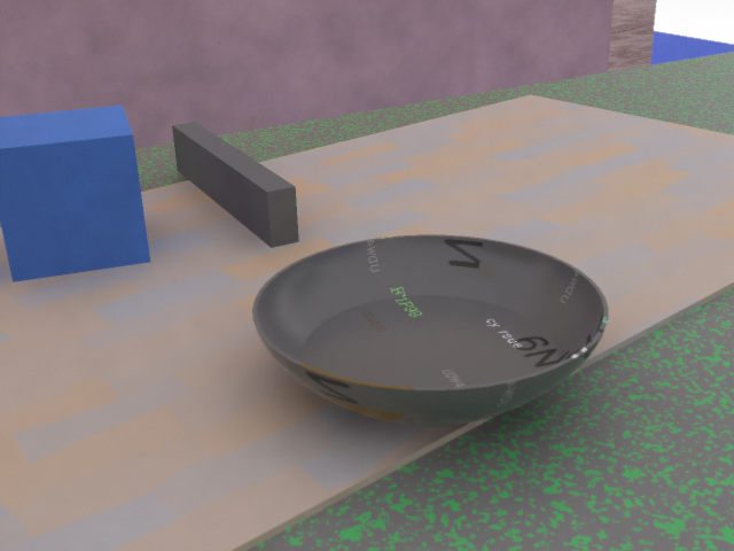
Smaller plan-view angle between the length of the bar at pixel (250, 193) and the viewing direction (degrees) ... 28
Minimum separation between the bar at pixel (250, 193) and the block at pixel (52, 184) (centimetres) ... 3
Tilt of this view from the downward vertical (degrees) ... 66
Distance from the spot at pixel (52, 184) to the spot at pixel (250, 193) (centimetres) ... 7
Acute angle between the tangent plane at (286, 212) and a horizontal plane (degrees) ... 90
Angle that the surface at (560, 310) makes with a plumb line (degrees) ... 41
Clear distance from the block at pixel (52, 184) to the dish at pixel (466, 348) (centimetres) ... 8
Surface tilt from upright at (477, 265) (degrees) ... 35
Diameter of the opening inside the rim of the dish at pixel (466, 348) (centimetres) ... 9
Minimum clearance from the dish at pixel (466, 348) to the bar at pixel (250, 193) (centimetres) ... 6
